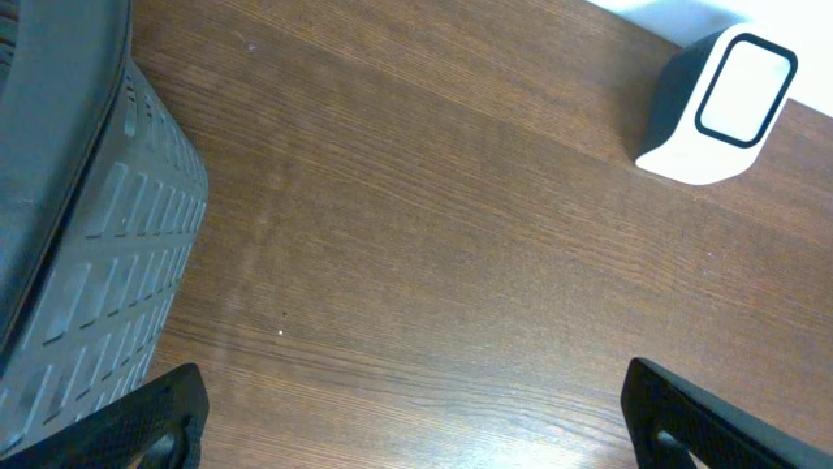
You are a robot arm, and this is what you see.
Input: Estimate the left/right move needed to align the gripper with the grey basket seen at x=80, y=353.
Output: 13.2 centimetres to the left
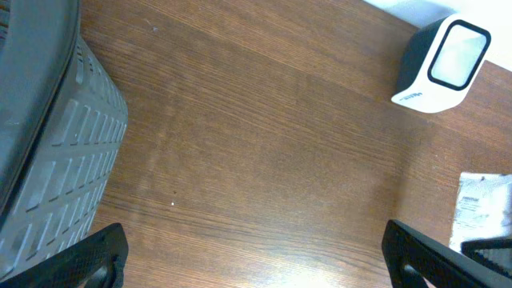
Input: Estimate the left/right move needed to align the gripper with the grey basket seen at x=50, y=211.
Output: 13.1 centimetres to the left
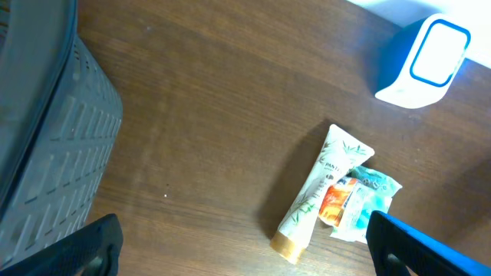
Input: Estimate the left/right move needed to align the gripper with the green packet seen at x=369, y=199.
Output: 18.3 centimetres to the right
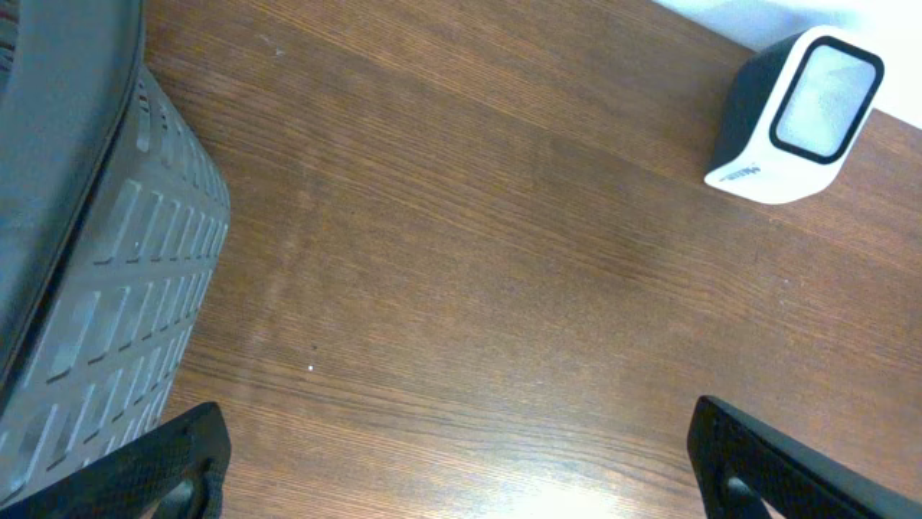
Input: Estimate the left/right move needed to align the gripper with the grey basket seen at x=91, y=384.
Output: 13.2 centimetres to the left
